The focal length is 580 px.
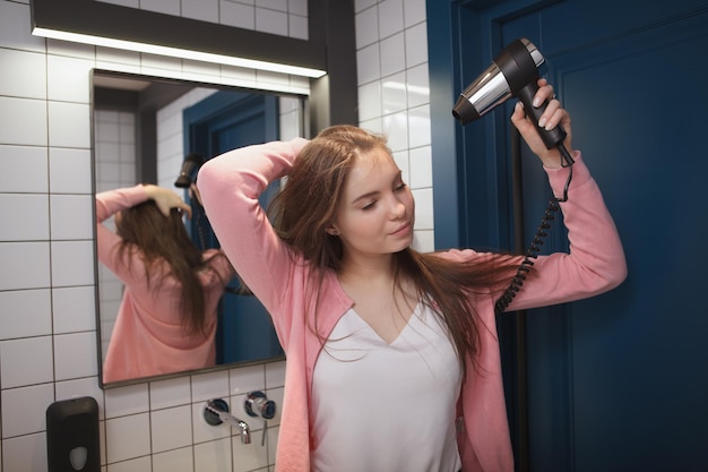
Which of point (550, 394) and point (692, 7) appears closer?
point (692, 7)

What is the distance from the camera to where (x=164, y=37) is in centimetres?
161

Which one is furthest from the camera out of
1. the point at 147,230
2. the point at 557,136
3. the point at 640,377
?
the point at 147,230

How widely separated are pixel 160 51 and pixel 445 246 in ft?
3.19

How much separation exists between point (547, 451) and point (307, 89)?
1317 mm

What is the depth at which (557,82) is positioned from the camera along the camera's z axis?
1.50 meters

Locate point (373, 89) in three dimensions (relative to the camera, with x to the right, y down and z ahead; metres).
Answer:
(0.06, -0.48, 1.89)

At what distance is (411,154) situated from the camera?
1752 mm

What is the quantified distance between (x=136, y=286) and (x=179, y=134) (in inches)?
18.2

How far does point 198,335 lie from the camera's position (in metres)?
1.73

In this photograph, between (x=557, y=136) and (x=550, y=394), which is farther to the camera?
(x=550, y=394)

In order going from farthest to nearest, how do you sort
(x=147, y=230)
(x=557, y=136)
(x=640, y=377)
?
(x=147, y=230), (x=640, y=377), (x=557, y=136)

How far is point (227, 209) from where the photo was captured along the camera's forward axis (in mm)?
1182

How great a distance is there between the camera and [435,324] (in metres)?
1.26

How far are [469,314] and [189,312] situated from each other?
874 millimetres

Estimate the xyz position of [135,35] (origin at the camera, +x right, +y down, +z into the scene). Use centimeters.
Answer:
(-59, -54, 157)

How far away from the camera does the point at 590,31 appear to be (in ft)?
4.63

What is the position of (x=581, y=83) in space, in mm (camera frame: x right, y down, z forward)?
(567, -380, 1445)

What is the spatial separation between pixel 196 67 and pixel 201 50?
9 centimetres

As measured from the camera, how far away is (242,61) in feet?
5.80

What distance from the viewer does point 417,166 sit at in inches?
68.2

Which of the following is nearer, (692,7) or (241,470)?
(692,7)

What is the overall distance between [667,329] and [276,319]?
2.92 feet
